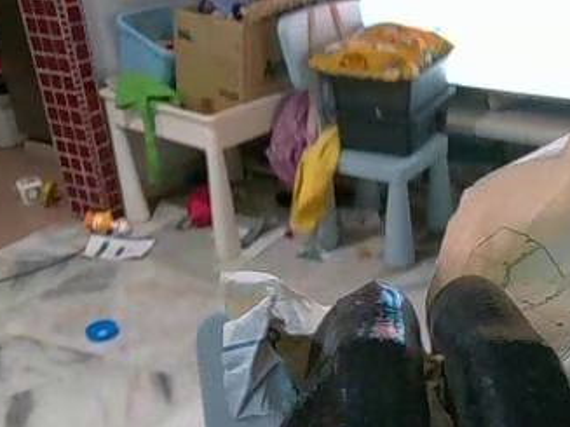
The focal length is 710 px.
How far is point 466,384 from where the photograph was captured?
0.066 metres

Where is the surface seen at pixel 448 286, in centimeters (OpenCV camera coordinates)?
(2.0, 0.9, 8.6)

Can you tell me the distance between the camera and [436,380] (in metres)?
0.073

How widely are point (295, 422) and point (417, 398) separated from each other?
12 mm

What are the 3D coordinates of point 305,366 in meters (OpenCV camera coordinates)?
(0.003, 0.023, 0.102)

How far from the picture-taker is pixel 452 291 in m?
0.083

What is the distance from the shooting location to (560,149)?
0.121 meters

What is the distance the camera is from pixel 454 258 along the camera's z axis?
114mm

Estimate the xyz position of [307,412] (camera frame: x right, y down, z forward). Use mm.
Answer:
(2, 18, 63)

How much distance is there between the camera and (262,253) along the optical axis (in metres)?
1.946

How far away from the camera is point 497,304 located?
0.076m

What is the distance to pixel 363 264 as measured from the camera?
1847mm

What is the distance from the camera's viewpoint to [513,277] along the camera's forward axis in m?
0.110
